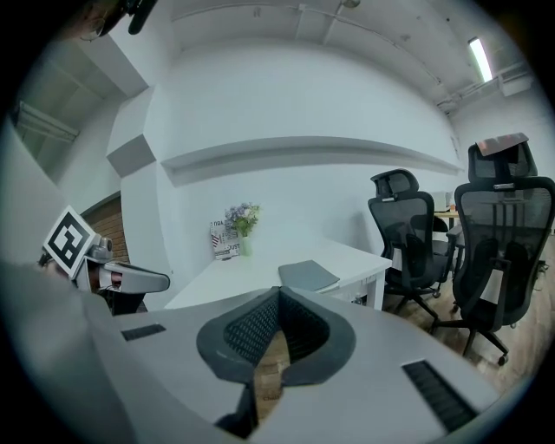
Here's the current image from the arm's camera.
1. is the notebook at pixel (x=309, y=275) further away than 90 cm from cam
No.
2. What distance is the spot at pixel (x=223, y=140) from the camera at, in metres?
Approx. 0.712 m.
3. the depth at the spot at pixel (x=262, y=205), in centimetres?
Approx. 91.2 cm.
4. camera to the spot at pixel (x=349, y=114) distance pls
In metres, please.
Approx. 0.830 m.
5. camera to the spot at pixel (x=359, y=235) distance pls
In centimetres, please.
Approx. 102.2 cm.
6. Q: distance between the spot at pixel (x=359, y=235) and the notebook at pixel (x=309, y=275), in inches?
Approx. 33.3 in.
